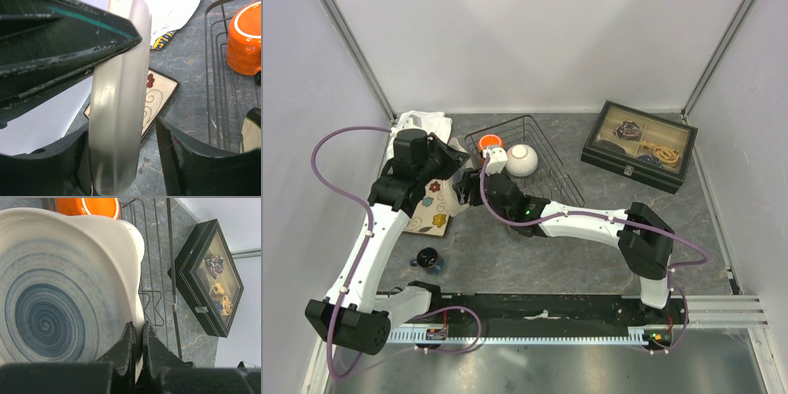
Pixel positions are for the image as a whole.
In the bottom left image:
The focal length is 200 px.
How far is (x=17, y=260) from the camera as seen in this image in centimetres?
17.1

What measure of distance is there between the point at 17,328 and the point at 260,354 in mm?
846

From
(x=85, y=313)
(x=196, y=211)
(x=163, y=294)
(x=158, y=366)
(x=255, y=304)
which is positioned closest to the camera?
(x=158, y=366)

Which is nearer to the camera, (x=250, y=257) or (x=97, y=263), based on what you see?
(x=97, y=263)

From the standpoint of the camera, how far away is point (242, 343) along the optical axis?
0.800m

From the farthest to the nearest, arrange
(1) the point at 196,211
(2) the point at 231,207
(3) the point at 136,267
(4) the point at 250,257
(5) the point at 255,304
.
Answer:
(4) the point at 250,257 → (5) the point at 255,304 → (1) the point at 196,211 → (2) the point at 231,207 → (3) the point at 136,267

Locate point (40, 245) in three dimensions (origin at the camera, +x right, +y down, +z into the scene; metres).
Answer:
(-0.070, -0.039, 0.164)

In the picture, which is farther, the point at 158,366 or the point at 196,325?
the point at 196,325

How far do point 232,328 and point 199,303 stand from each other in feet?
1.075

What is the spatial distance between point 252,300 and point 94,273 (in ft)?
2.804

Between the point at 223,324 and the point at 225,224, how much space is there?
0.370 m

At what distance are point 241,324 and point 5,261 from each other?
88.0cm

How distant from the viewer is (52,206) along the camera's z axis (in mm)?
341

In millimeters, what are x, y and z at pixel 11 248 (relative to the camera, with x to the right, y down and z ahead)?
(-94, -37, 167)

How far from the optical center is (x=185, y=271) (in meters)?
0.556

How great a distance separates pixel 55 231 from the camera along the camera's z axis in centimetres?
15.4

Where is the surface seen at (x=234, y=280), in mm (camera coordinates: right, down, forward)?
(402, -60, 759)

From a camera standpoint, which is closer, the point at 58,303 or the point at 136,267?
the point at 136,267

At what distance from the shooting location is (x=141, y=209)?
53.3cm

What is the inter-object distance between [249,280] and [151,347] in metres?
0.915

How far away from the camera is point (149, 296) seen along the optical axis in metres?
0.544

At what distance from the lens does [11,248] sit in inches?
6.56

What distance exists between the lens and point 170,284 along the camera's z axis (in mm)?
614
